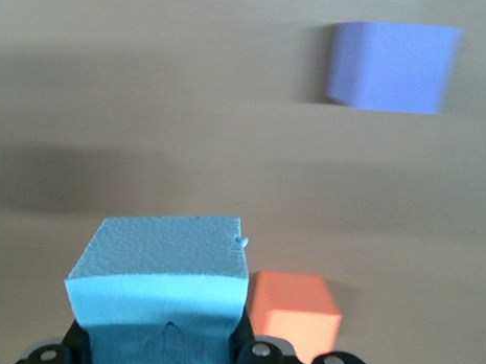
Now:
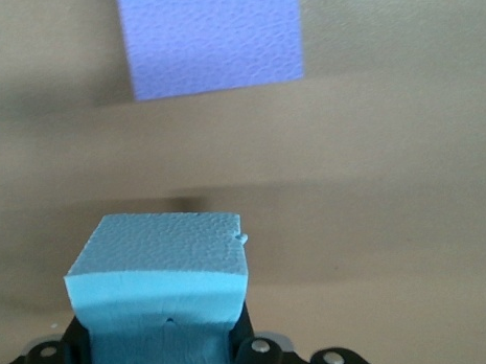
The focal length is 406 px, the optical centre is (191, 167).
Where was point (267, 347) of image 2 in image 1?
on the gripper
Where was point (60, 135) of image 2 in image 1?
[269, 112]
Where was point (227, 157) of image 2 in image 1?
[360, 143]
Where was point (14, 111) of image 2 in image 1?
[247, 92]
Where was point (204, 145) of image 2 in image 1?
[349, 134]
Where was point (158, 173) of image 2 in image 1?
[318, 145]
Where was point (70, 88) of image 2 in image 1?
[285, 86]
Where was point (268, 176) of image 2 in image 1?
[380, 158]
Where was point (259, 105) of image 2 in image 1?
[387, 117]
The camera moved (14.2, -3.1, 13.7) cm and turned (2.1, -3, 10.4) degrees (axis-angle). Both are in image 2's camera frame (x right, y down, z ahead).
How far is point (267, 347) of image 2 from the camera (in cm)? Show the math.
Match in image 1: it moves with the camera, so can't triangulate
Estimated depth ≈ 11.5 cm
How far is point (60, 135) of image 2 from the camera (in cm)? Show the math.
Match in image 1: (269, 112)
Lens distortion: small
With the camera's turn undone = (269, 112) rotated by (-2.1, 3, -10.4) degrees = (281, 111)
Shift in x = 281 − 60 = 221 px
Pixels from centre = 281 − 191 = 90 px
Depth = (focal length × move right − pixels from centre × move ahead) ÷ shift = (406 × 14.2 − 90 × 13.7) ÷ 221 = (5765.2 − 1233) ÷ 221 = 4532.2 ÷ 221 = 20.5 cm
